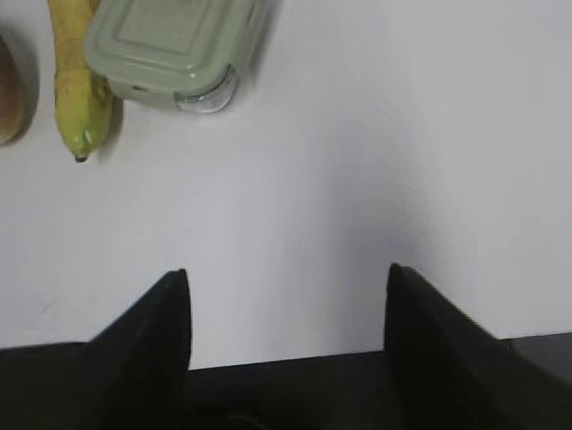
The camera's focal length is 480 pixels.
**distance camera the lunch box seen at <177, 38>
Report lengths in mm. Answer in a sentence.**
From the viewpoint of this photo, the lunch box seen at <177, 38> is 305 mm away.

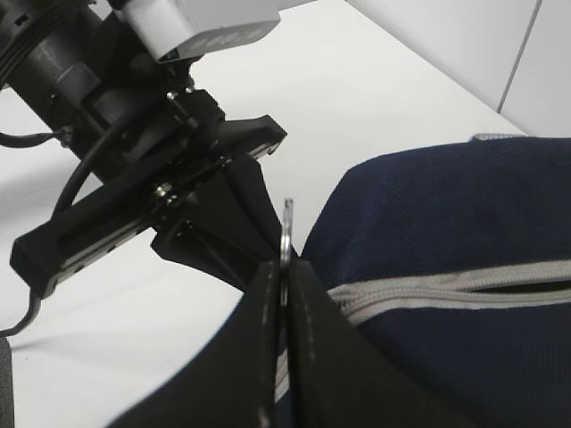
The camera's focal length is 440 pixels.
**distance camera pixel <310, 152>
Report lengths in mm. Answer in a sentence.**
From the viewpoint of this photo, pixel <310, 152> is 556 mm away.

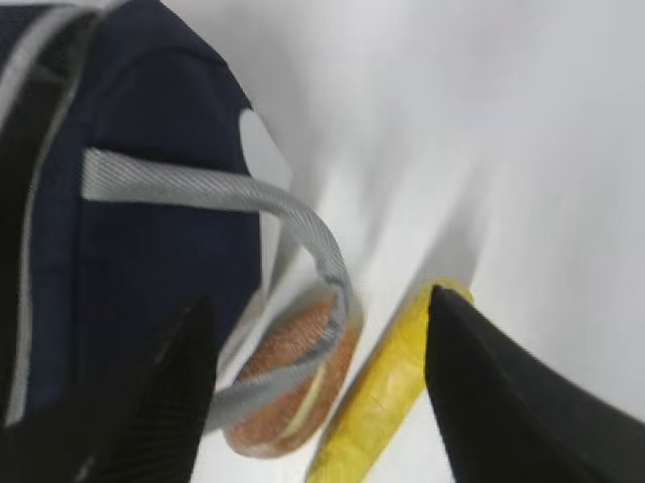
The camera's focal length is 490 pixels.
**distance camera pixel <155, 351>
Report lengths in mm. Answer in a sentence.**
From the viewpoint of this photo, pixel <155, 351> is 90 mm away.

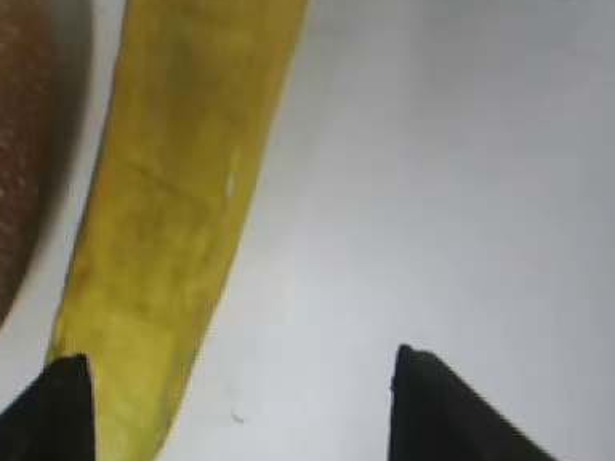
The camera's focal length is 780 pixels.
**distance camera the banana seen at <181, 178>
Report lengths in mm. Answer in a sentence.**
From the viewpoint of this photo, the banana seen at <181, 178> is 173 mm away.

